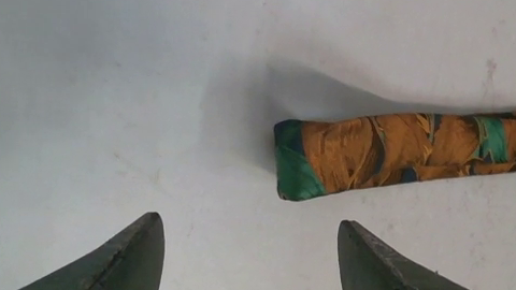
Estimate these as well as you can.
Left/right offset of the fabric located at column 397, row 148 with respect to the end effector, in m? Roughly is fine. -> right by 0.08 meters
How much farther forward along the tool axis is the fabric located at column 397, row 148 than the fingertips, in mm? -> ~80 millimeters
